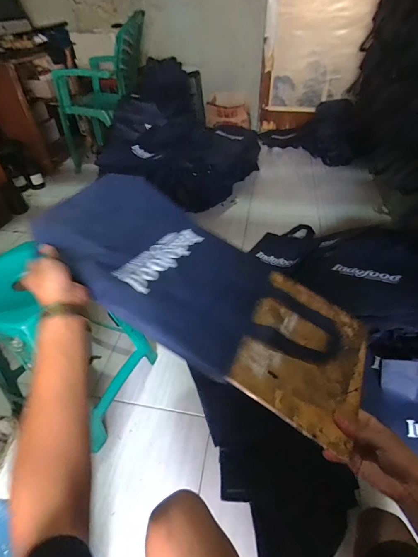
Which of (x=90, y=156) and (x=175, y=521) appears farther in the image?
(x=90, y=156)

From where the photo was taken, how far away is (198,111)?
239.6 cm

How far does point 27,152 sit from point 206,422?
2239mm

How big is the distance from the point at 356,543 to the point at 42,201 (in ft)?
7.284

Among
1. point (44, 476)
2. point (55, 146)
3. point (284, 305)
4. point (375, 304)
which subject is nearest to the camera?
point (44, 476)

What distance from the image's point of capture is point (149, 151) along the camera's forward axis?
1769mm

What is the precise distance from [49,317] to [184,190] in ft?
4.721

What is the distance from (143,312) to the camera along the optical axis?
443 millimetres

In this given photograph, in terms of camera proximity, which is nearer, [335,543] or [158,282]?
[158,282]

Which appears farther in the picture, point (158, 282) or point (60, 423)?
point (158, 282)

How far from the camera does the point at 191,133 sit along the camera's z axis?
190.2cm

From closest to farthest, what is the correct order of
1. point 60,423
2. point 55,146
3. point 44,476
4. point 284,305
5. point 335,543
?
1. point 44,476
2. point 60,423
3. point 284,305
4. point 335,543
5. point 55,146

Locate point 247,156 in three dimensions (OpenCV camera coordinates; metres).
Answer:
(0.270, -0.844, 2.051)

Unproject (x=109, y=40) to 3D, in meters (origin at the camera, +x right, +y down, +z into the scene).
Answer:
(-0.753, -1.796, 2.240)

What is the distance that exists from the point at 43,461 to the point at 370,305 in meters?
1.450

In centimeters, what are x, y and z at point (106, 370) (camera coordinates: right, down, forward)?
(-34.9, 31.1, 100.8)

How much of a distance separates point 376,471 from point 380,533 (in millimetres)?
363

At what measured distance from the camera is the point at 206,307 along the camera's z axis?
0.475 meters

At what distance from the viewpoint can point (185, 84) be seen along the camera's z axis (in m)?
2.029

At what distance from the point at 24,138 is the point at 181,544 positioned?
7.973 feet

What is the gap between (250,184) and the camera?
2019mm

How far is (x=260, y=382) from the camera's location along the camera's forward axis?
16.53 inches

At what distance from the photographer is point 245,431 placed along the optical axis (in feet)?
2.560
